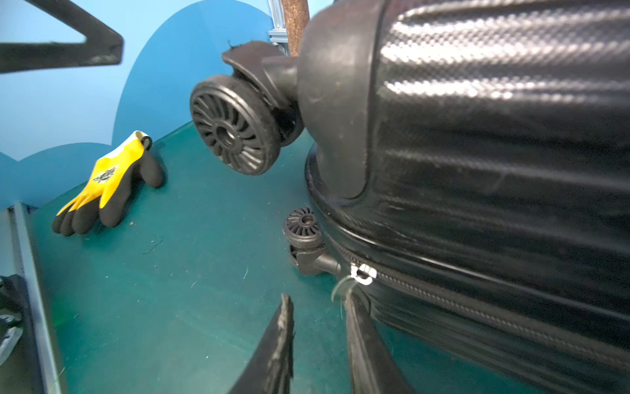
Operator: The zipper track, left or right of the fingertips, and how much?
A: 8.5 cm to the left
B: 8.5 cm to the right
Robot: B: 8.5 cm to the right
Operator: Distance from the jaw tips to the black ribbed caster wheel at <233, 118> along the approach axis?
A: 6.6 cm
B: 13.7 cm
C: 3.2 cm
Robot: A: 6.6 cm
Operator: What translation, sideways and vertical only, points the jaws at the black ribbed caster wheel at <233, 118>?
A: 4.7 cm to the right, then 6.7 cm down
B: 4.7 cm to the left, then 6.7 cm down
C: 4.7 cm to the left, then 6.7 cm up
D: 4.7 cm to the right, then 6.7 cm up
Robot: C: 4.7 cm to the left, then 6.7 cm up
